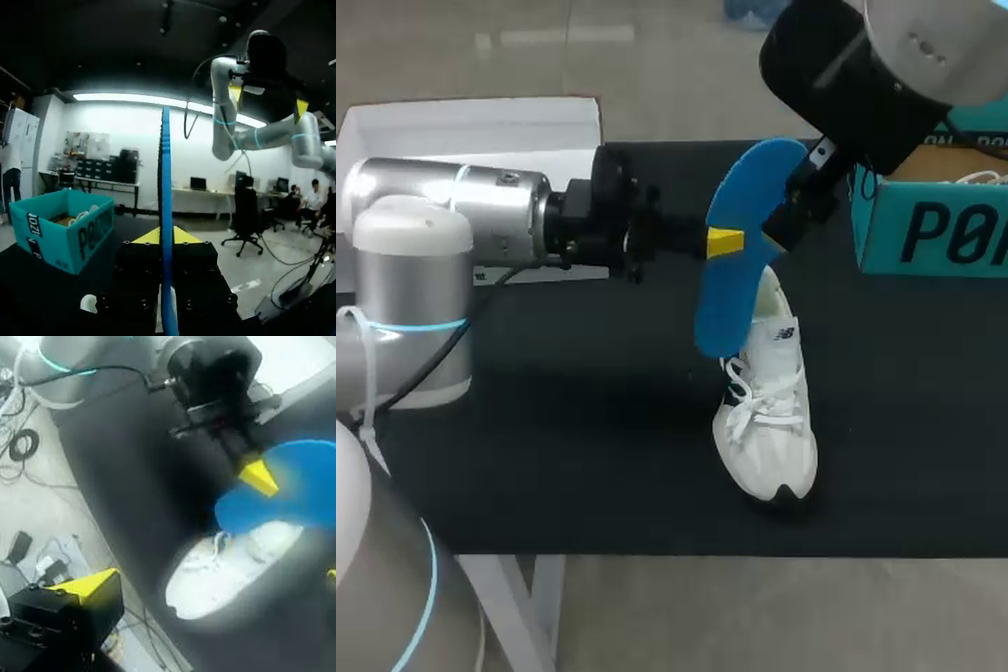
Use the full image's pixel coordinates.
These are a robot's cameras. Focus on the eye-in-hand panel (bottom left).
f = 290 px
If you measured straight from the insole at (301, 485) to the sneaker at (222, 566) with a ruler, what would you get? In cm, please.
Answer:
Approximately 22.1 centimetres.
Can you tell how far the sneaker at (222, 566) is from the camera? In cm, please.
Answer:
Approximately 41.7 centimetres.
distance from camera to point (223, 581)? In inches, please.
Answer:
Approximately 16.2 inches.
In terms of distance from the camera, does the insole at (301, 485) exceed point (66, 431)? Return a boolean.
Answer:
False
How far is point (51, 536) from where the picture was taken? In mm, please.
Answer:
Approximately 1305 millimetres.
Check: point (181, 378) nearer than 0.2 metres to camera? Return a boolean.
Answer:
False
